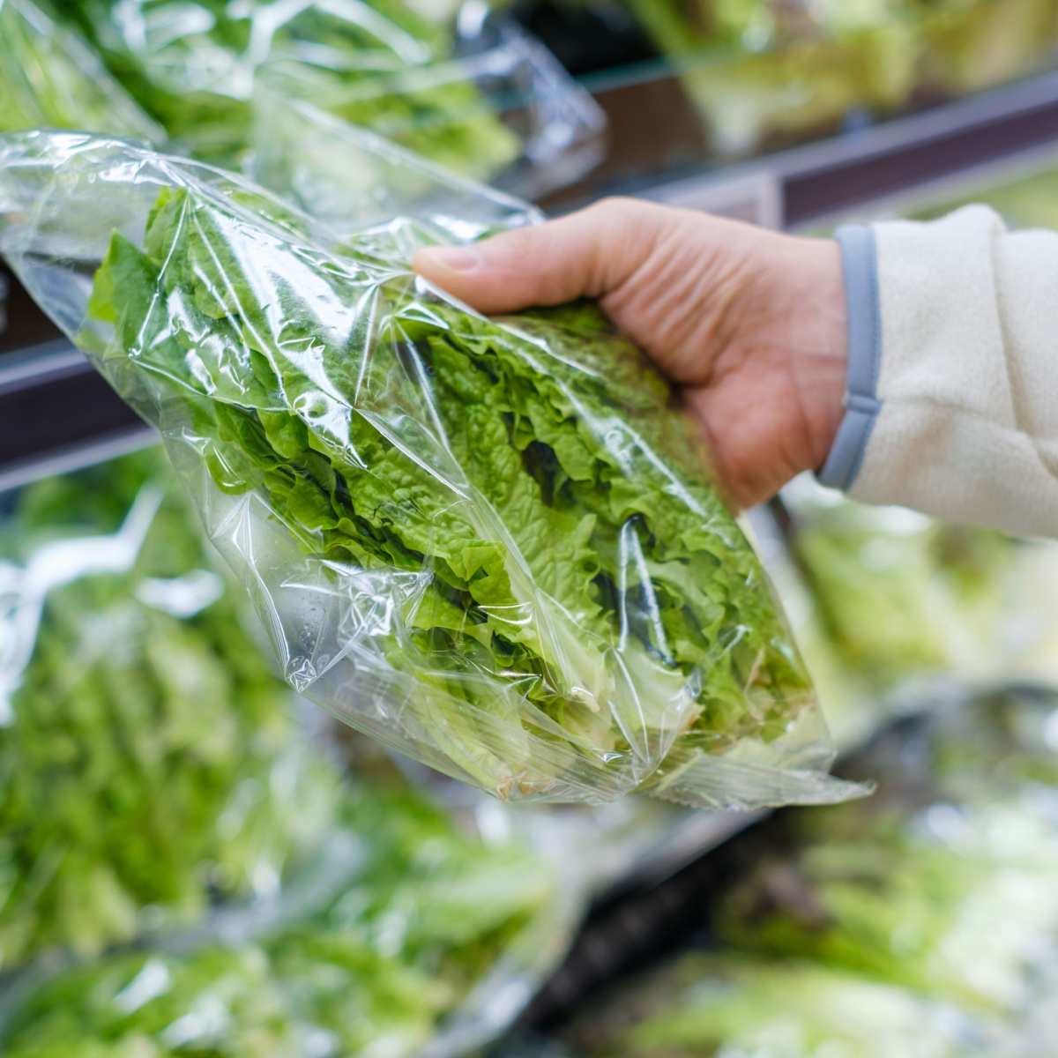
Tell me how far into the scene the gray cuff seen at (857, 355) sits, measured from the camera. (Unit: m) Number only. 0.398
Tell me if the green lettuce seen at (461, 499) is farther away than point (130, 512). nope
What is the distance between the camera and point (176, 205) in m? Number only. 0.322
